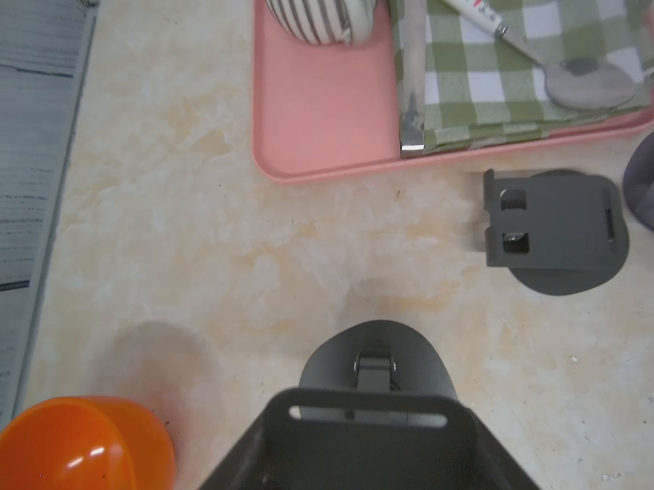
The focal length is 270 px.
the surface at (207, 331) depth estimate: 222mm
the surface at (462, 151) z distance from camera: 187mm
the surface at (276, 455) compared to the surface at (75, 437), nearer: the surface at (276, 455)
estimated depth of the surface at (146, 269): 249mm
